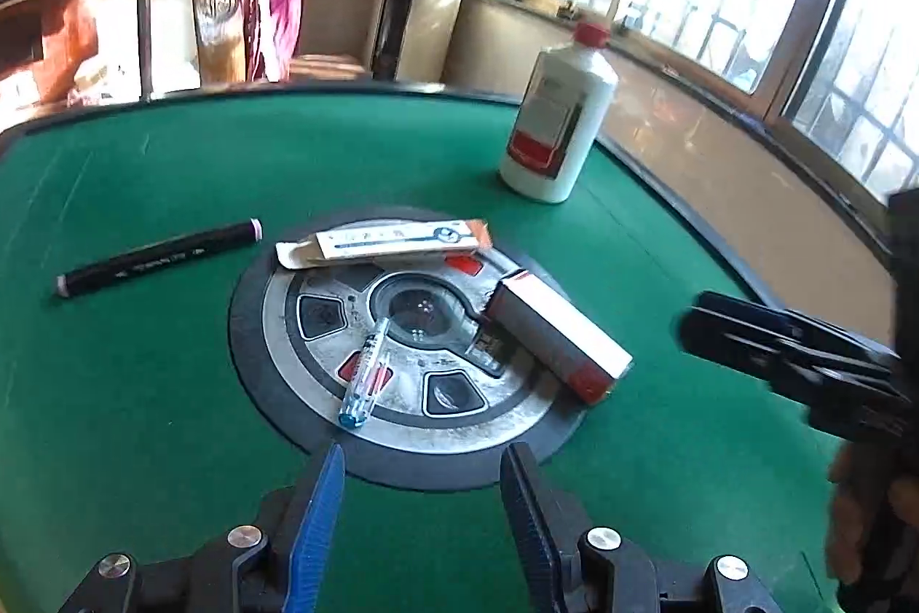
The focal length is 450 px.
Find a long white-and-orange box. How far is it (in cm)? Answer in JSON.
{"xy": [383, 240], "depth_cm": 29.0}
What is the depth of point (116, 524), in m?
0.16
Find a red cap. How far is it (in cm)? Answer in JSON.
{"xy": [593, 33], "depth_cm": 30.2}
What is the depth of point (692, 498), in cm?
22.7
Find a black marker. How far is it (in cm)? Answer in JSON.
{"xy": [157, 259], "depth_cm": 25.2}
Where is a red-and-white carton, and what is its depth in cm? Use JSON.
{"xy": [559, 335], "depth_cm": 25.3}
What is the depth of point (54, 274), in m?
0.24
